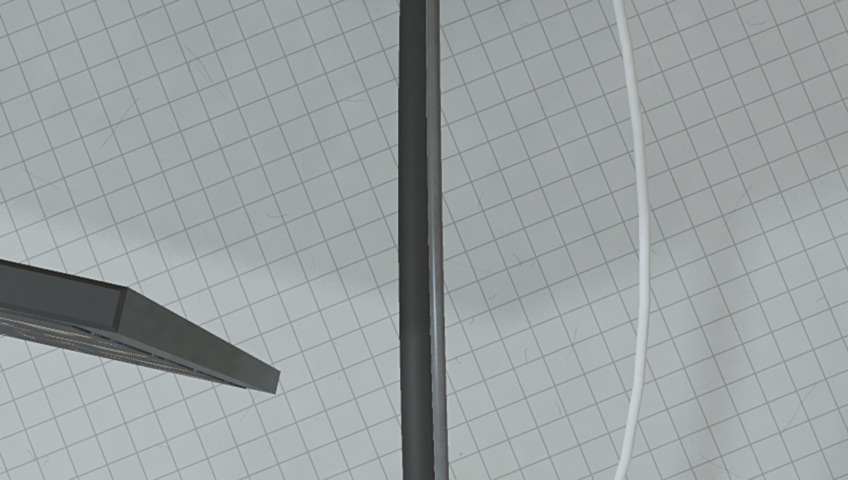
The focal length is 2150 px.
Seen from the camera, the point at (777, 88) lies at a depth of thirty-four inches.
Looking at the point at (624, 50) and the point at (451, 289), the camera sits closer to the point at (624, 50).
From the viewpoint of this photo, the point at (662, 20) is thirty-four inches away.
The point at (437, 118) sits twenty-three inches from the camera.
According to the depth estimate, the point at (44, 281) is fourteen inches from the camera.
